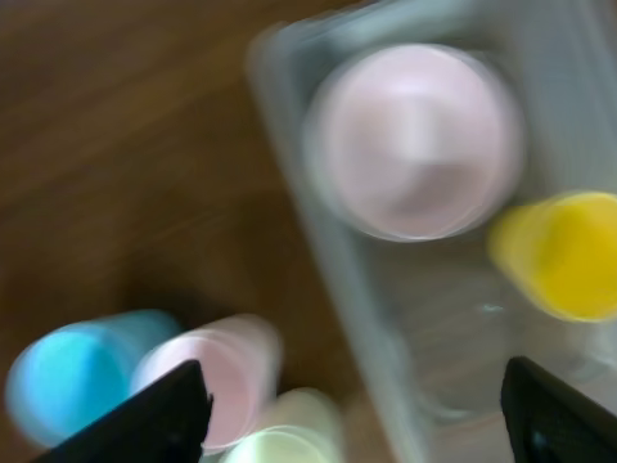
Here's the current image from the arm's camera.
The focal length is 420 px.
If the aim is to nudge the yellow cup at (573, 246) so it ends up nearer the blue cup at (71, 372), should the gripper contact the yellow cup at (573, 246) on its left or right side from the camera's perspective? right
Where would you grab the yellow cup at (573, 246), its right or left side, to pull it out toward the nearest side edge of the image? right
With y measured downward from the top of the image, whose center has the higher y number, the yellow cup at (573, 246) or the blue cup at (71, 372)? the blue cup
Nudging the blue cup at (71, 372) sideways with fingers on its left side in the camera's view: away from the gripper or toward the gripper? toward the gripper
